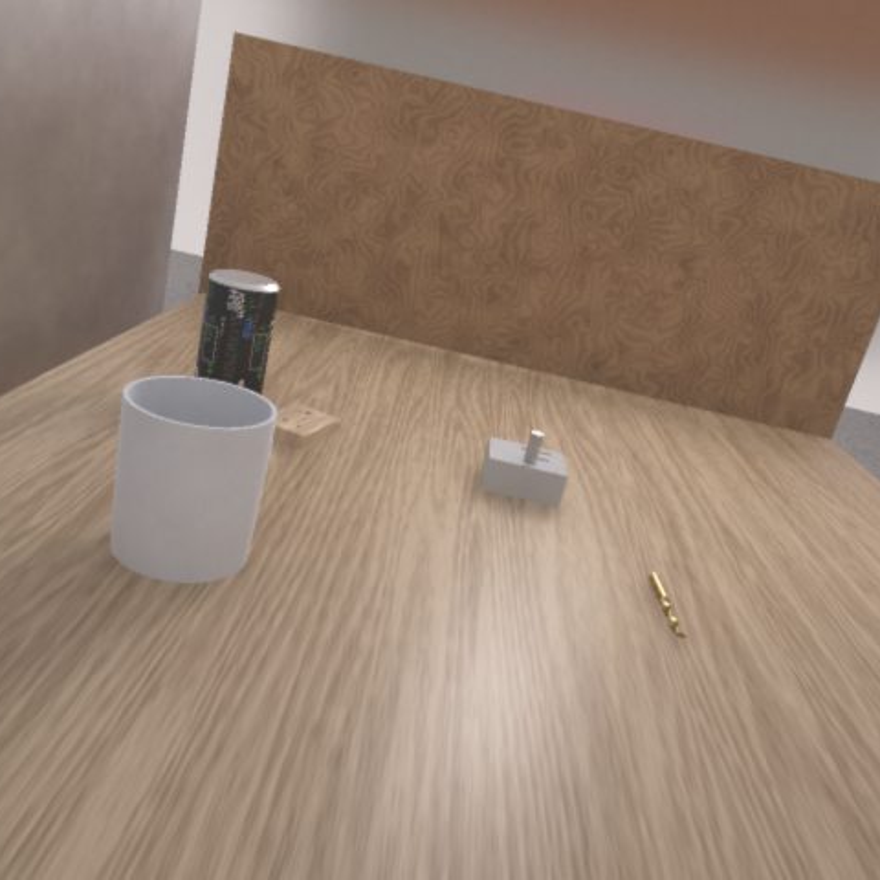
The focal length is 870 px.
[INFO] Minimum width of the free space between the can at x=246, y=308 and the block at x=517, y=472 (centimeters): 22.5
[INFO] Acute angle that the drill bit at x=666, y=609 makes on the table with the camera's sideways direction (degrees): 90
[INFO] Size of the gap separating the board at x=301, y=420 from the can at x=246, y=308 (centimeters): 3.3
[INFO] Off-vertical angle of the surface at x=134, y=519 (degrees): 2
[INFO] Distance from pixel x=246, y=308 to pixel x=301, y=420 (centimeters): 11.3
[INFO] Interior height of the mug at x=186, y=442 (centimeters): 9.8
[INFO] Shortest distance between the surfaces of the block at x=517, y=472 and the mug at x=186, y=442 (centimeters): 23.0
